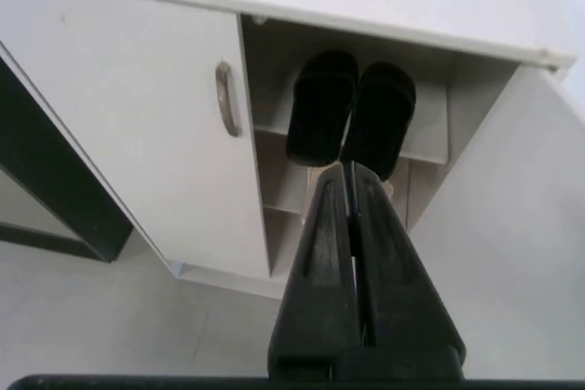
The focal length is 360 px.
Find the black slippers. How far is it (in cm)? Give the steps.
Position in the image: (350, 103)
Endpoints: (295, 102), (407, 124)
Apparent span = √((407 - 295)² + (124 - 102)²) = 114 px
Actual span ≈ 16.6 cm
Depth = focal length · actual span / apparent span = 360 · 16.6 / 114 = 52.4 cm
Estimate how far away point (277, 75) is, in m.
0.569
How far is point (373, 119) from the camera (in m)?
0.507
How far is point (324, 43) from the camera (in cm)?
58.4
